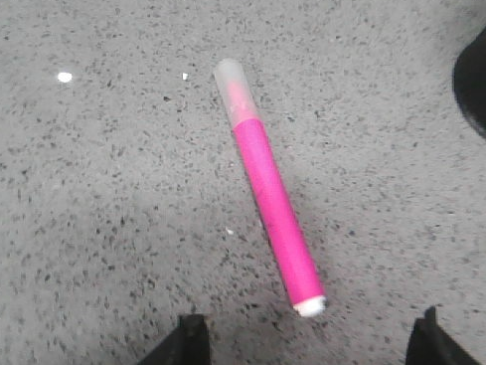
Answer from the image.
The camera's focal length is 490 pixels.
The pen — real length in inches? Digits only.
5.3
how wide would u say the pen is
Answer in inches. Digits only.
0.6
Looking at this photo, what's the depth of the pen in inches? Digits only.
8.7
